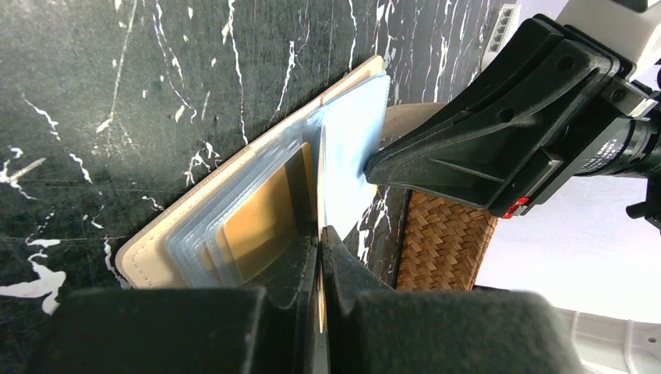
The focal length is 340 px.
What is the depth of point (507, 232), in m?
0.755
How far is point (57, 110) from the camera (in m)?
0.073
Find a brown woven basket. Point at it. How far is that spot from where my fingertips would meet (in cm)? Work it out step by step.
Where the fingertips would meet: at (319, 230), depth ≈ 14.9 cm
Brown woven basket: at (448, 234), depth ≈ 33.3 cm
Forward = object depth − fingertip depth = 33.3 − 14.9 = 18.4 cm
Right of the fingertips ≈ 12.5 cm
Down from the fingertips ≈ 2.6 cm
Straight-line distance = √(forward² + right² + down²) = √(18.4² + 12.5² + 2.6²) = 22.4 cm
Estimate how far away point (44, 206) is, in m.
0.076
